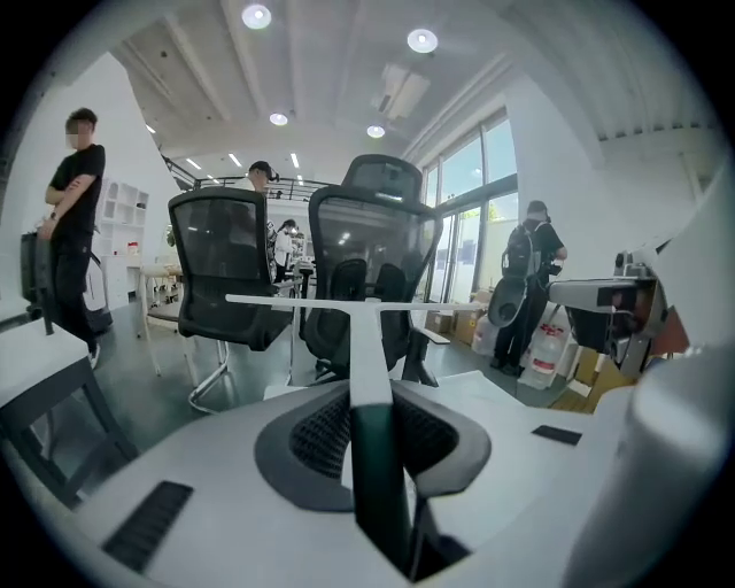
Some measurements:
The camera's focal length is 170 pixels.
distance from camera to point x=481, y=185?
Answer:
Maybe 2.81 meters.
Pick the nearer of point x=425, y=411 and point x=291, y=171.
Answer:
Point x=425, y=411 is nearer the lens.
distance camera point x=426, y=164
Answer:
Roughly 4.56 meters.
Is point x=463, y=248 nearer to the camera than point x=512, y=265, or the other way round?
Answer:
Point x=512, y=265.
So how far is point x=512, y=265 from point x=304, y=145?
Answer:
Approximately 6.39 meters.
